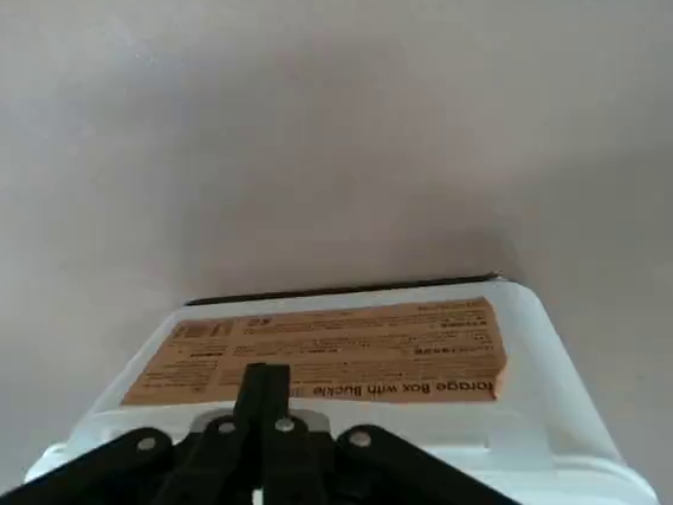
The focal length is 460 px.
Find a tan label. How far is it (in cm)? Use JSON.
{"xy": [438, 351], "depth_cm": 17.5}
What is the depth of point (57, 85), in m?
0.22
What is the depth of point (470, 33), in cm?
17.6
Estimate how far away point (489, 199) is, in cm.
20.3
